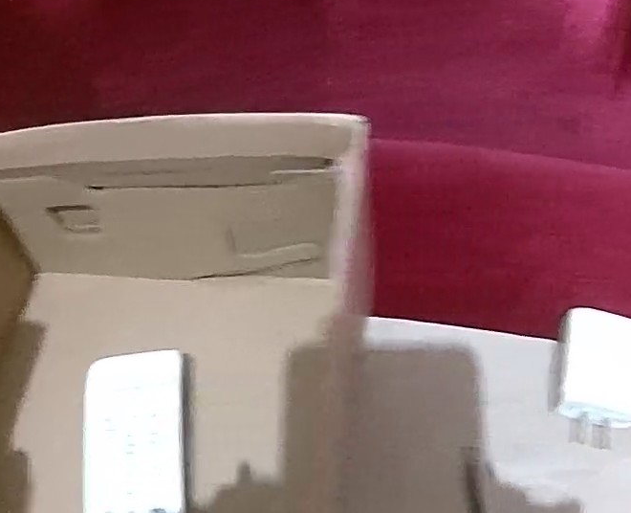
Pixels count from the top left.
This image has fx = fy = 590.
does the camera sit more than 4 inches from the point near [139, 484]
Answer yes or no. Yes.
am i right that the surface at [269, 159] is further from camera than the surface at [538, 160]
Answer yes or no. No.
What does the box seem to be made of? Cardboard
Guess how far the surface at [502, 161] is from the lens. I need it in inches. Around 15.2 inches.
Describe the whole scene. An open tan box holds a white rectangular object with faint markings on it. To the right, a white plug with metal prongs lies on a pale surface. A deep red surface fills the background, and dark shadows fall across the foreground.
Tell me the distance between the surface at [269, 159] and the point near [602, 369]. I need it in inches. Around 7.1 inches.
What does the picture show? An open box with a white rectangular object inside and a white plug with metal prongs outside it, near a red surface.
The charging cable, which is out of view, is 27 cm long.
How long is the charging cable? The charging cable is 27 cm long.
